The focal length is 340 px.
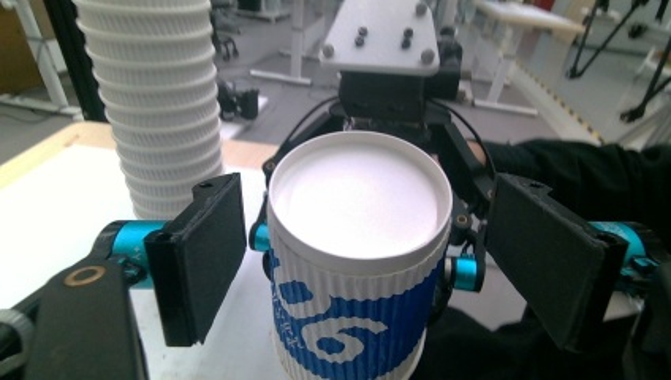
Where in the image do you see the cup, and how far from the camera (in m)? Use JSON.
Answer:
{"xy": [356, 262], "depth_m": 0.083}

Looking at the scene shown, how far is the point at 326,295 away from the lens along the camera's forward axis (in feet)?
0.297

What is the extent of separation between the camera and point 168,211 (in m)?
0.272

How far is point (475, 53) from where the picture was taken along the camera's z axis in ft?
10.559

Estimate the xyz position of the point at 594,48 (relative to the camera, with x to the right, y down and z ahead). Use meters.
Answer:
(1.550, -0.848, 2.043)

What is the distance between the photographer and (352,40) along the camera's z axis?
0.511 ft

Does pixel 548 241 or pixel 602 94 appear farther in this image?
pixel 602 94

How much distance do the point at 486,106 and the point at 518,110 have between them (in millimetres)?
245

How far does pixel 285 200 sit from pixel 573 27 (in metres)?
2.802

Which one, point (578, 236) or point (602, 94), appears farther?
point (602, 94)

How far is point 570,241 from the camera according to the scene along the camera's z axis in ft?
0.231

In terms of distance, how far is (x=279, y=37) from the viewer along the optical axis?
3680 millimetres

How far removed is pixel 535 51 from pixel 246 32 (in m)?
3.096

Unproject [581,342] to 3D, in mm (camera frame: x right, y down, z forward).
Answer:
(50, 31, 70)

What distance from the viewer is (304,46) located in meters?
2.788

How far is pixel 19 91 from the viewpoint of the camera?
6.671ft

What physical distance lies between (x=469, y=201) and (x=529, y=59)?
4156mm

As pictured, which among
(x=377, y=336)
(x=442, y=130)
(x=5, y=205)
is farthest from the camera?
(x=5, y=205)
